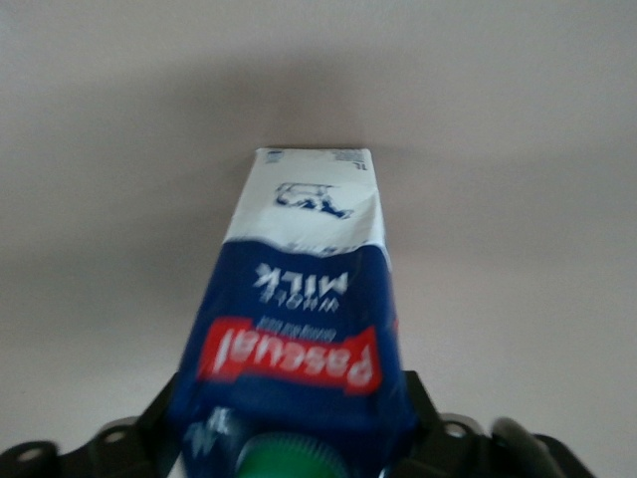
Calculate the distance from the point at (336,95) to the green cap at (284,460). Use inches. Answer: 8.0in
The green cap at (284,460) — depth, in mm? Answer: 98mm
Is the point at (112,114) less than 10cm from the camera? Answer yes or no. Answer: no
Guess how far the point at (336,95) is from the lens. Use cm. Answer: 23.7cm
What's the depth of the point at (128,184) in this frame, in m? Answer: 0.269m
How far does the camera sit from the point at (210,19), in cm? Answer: 21.7cm
